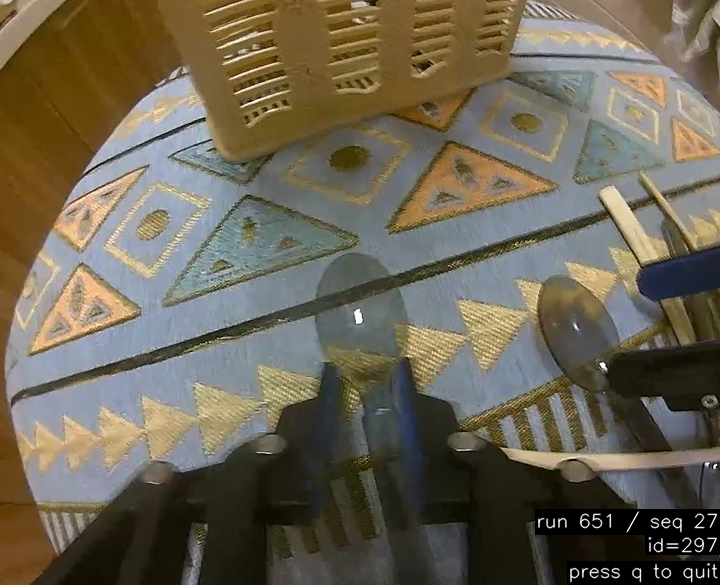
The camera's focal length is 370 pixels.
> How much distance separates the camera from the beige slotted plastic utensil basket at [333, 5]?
11.2 centimetres
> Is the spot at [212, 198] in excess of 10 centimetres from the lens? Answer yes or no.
yes
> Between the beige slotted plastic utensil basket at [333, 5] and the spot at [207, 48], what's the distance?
5.2 centimetres
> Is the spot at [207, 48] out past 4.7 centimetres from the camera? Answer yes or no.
yes
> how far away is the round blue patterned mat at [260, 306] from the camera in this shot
14.4 centimetres
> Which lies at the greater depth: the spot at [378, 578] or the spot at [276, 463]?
the spot at [378, 578]
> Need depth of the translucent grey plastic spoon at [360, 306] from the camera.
14.2 centimetres
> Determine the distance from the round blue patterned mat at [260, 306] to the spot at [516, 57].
23.0 centimetres
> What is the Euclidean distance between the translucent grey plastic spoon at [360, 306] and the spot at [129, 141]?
18.4 centimetres
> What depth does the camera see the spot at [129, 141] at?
18.8 centimetres
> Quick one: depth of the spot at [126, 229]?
16.3 centimetres
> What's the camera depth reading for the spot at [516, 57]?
20.0 centimetres
